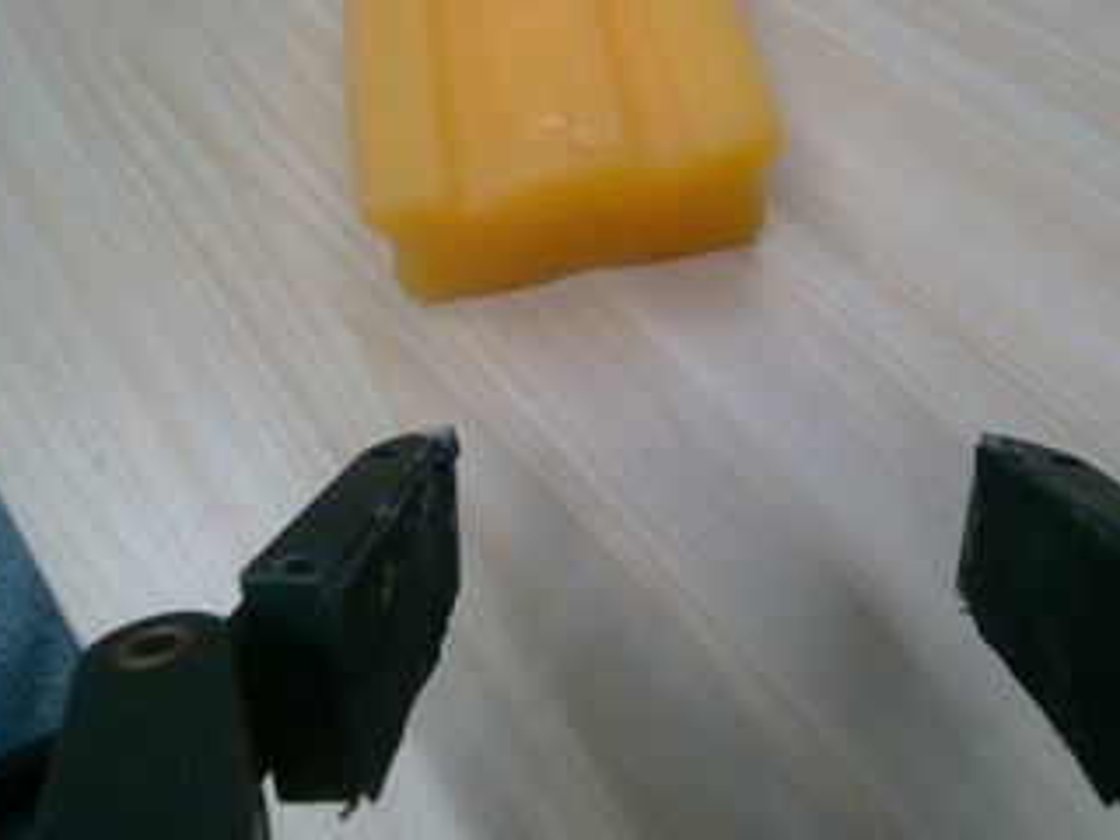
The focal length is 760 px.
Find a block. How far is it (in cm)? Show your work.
Position in the image: (551, 120)
Opposite edges: (351, 150), (775, 150)
Span in pixels = 775 - 351 = 424 px
Real span ≈ 7.1 cm
Distance = focal length × real span / span in pixels = 760 × 7.1 / 424 = 12.7 cm
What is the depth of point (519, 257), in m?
0.140
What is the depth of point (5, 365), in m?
0.149
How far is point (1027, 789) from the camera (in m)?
0.111
